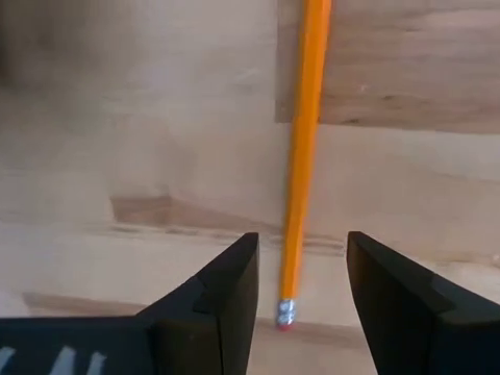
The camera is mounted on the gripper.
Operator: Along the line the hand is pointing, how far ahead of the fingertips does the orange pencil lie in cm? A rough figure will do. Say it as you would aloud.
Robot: One centimetre
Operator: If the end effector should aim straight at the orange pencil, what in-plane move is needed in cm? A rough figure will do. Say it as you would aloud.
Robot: Left: zero centimetres and up: four centimetres
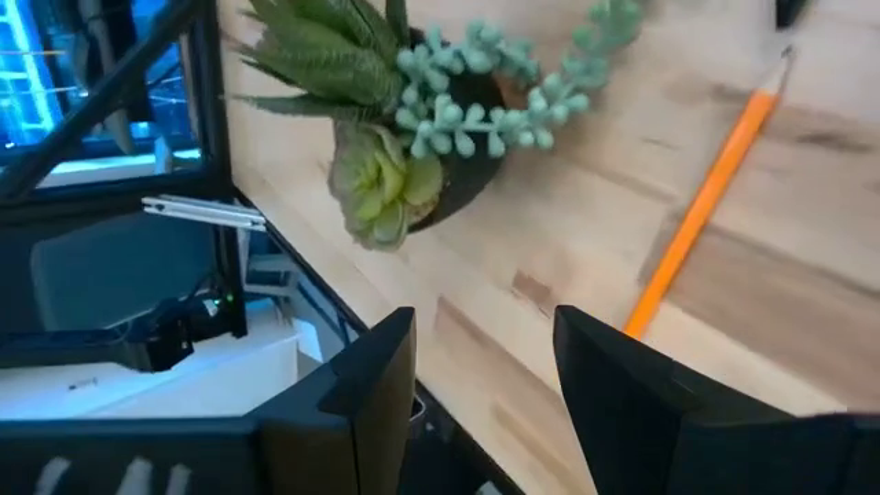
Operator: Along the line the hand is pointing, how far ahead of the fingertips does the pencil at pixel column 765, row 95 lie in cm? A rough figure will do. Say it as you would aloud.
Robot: Six centimetres
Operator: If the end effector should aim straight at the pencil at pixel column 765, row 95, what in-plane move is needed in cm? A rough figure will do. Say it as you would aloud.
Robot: Right: ten centimetres and up: five centimetres
